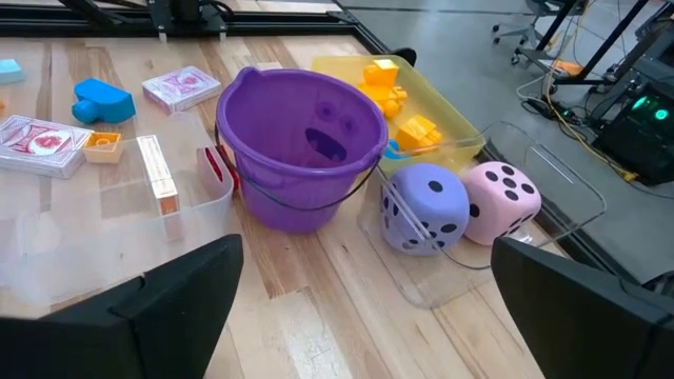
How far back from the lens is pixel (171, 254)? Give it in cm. 33.6 centimeters
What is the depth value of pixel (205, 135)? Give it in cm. 47.5 centimeters
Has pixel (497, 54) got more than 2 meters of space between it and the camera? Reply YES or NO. YES
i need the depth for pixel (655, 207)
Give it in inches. 84.6 inches
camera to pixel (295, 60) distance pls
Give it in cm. 67.8 centimeters
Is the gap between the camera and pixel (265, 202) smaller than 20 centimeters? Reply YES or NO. NO
